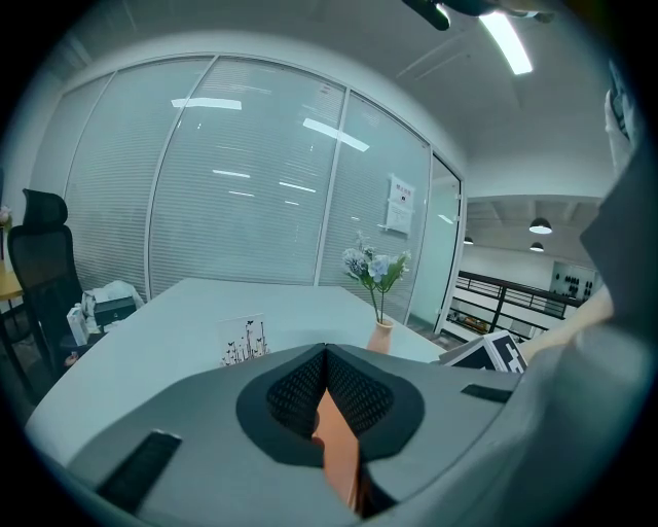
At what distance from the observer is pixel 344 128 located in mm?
946

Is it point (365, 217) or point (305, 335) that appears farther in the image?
point (365, 217)

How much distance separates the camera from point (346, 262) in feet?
1.128

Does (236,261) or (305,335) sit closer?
(305,335)

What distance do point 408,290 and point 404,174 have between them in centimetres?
115.1

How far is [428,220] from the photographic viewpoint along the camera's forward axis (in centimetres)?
144.8

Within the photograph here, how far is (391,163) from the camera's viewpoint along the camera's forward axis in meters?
1.159

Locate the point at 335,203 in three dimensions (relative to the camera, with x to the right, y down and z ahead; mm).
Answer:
(41, -413, 1025)

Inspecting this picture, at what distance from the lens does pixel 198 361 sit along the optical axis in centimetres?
24.5

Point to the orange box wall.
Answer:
(338, 454)

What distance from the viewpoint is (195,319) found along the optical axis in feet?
1.269

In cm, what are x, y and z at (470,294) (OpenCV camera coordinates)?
(228.8, 51.6, 199.0)

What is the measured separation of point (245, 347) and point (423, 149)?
2096mm

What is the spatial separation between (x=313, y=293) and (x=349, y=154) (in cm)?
100.6

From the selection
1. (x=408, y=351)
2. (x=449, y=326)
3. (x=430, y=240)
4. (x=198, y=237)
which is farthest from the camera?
(x=449, y=326)

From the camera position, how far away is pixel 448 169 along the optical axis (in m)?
1.611

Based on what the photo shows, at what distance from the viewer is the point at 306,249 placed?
994mm

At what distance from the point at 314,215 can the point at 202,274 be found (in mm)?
776
